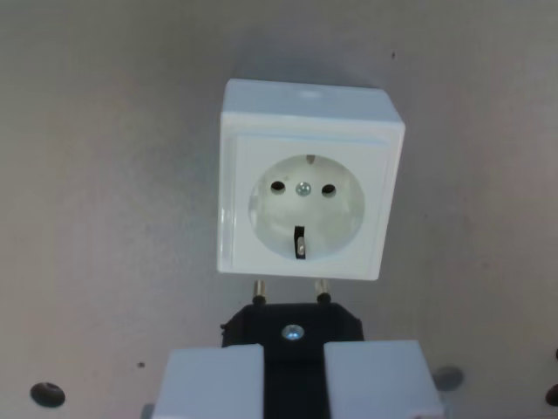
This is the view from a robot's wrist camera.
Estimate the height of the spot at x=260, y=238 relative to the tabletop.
~2.0 inches

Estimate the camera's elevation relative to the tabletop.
~8.4 inches

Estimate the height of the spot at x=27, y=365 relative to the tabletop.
~0.0 inches

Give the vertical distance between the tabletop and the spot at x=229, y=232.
~2.0 inches

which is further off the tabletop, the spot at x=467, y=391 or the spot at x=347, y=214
the spot at x=347, y=214

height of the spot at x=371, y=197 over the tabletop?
~2.1 inches

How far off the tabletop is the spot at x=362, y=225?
~2.0 inches

